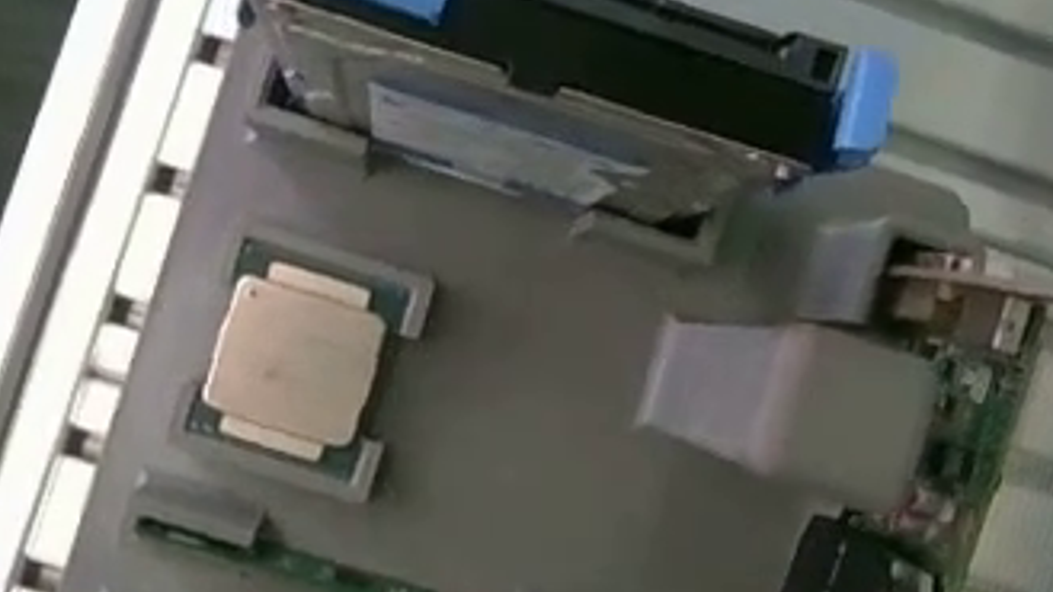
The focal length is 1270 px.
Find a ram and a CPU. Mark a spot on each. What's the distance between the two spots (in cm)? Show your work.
Ram: pixel (360, 590), depth: about 34.0 cm
CPU: pixel (286, 356), depth: about 34.3 cm
Gap across the image: about 6.6 cm
Depth gap = 34.3 - 34.0 = 0.3 cm
Total distance = sqrt(gap across the image^2 + depth gap^2) = sqrt(6.6^2 + 0.3^2) = 6.6 cm
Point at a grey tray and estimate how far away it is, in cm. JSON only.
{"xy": [539, 420], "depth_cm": 35.7}
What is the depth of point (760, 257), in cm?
36.1
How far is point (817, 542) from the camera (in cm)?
32.3
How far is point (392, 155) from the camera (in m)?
0.35
